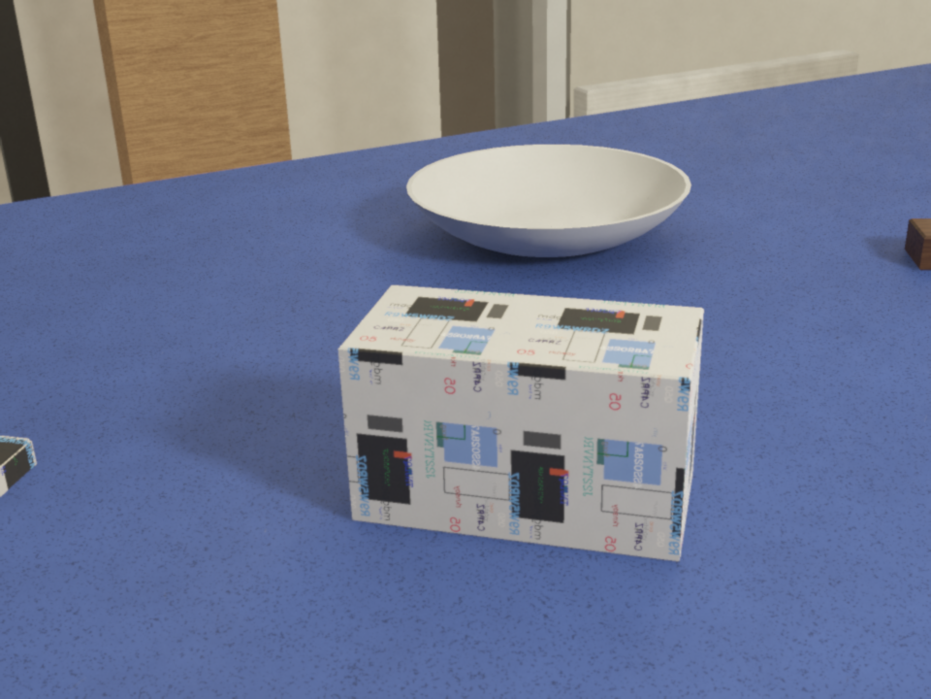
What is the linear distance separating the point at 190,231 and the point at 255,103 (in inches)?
74.05

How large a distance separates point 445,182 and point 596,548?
405mm

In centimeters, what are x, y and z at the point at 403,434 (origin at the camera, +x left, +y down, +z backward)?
(2.3, 3.2, -42.7)

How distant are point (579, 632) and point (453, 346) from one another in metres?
0.11

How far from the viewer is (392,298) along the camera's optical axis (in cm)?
45.8

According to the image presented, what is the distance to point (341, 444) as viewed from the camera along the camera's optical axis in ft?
1.66

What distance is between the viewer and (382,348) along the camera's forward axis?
416mm

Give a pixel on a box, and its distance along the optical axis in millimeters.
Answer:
(524,417), 410 millimeters

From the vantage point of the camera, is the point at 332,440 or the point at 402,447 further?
the point at 332,440

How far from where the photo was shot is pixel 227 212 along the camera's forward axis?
0.81m

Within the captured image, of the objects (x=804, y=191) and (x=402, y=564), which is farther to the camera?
(x=804, y=191)

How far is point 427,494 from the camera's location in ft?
1.43

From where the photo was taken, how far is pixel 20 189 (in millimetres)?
2809

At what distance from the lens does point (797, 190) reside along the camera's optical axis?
32.23 inches

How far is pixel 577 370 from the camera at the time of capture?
0.40m

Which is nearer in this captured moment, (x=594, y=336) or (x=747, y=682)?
(x=747, y=682)

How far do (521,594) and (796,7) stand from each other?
12.368 feet

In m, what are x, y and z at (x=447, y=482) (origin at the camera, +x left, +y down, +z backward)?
(0.007, 0.050, -0.431)
